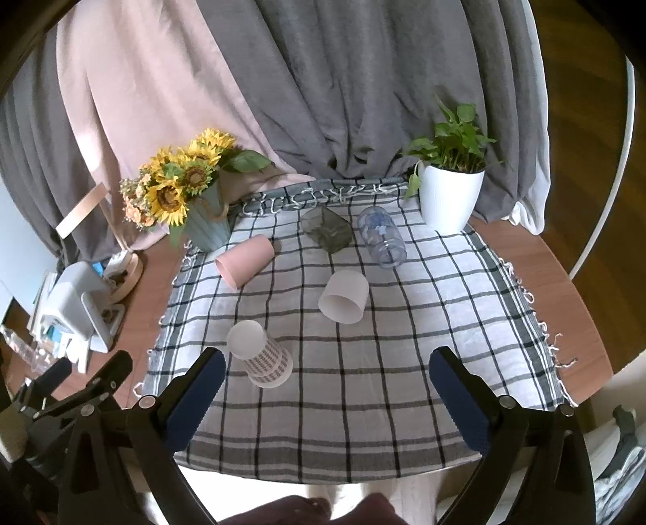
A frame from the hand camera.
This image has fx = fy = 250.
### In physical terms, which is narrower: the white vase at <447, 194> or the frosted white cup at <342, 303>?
the frosted white cup

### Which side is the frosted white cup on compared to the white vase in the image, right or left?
left

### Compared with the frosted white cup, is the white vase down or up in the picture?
up

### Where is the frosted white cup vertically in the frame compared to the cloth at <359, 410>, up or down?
up

